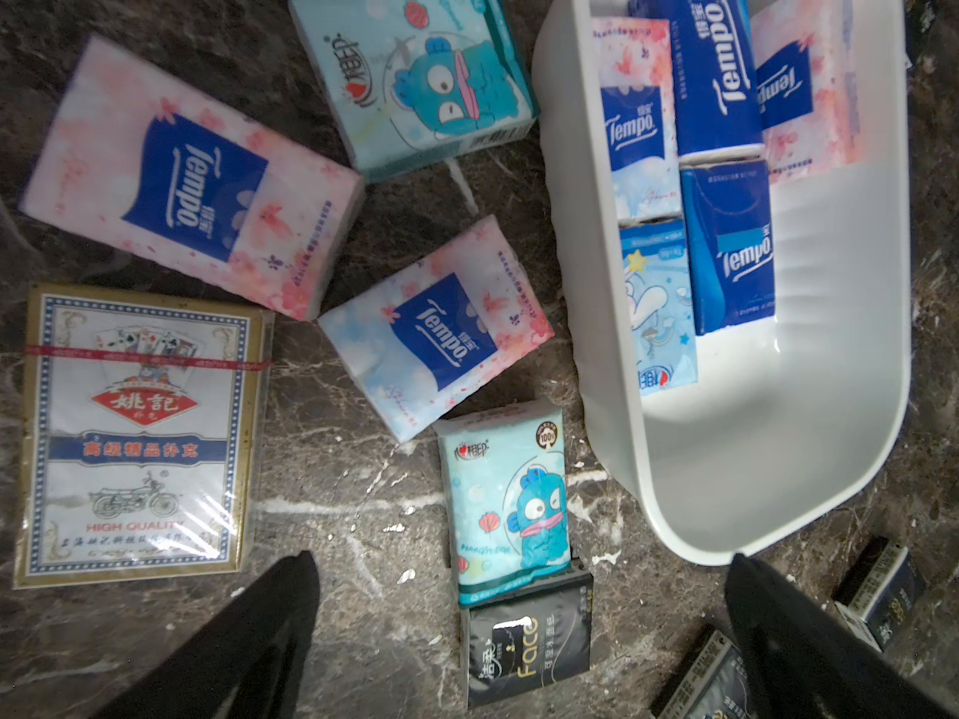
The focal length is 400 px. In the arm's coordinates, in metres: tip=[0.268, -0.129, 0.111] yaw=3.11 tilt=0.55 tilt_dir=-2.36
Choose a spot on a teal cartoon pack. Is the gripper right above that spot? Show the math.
Teal cartoon pack: pixel (415, 63)
Going straight down, the gripper lands at: (463, 474)
Offset right in the picture ≈ -0.015 m
Offset up in the picture ≈ 0.140 m
Picture right, in the arm's axes = (cos(yaw), sin(yaw)) = (cos(3.11), sin(3.11)) = (-1.000, 0.032)
Picture up, in the arm's axes = (-sin(yaw), cos(yaw)) = (-0.032, -1.000)
Move = offset right * picture right + offset up * picture up = -0.015 * (-1.000, 0.032) + 0.140 * (-0.032, -1.000) = (0.011, -0.140) m
Goal = tip + move = (0.268, -0.129) + (0.011, -0.140) = (0.279, -0.269) m
Distance to move = sqrt(0.011^2 + (-0.140)^2) = 0.140 m
Lined up (within 0.02 m)? 0.140 >= 0.02, so no
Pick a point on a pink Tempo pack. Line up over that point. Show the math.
Pink Tempo pack: pixel (163, 175)
Going straight down, the gripper lands at: (463, 474)
Offset right in the picture ≈ -0.087 m
Offset up in the picture ≈ 0.096 m
Picture right, in the arm's axes = (cos(yaw), sin(yaw)) = (cos(3.11), sin(3.11)) = (-1.000, 0.032)
Picture up, in the arm's axes = (-sin(yaw), cos(yaw)) = (-0.032, -1.000)
Move = offset right * picture right + offset up * picture up = -0.087 * (-1.000, 0.032) + 0.096 * (-0.032, -1.000) = (0.084, -0.099) m
Goal = tip + move = (0.268, -0.129) + (0.084, -0.099) = (0.352, -0.228) m
Distance to move = sqrt(0.084^2 + (-0.099)^2) = 0.130 m
Already lined up (within 0.02 m)? 0.130 >= 0.02, so no
